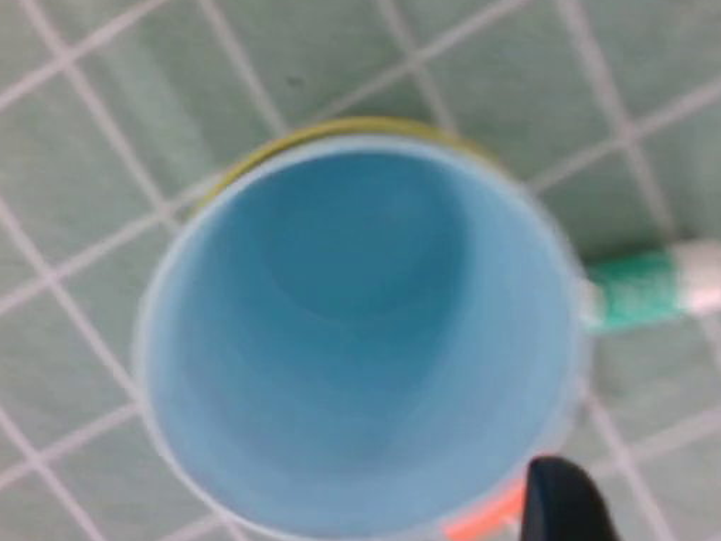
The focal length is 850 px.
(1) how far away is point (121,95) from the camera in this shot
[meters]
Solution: 0.245 meters
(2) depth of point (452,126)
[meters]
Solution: 0.251 meters
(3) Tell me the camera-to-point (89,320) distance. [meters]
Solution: 0.265 meters
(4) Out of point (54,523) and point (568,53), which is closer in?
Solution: Point (568,53)
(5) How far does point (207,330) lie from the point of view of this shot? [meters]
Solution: 0.201 meters
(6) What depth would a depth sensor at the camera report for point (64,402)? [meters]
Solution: 0.273 meters
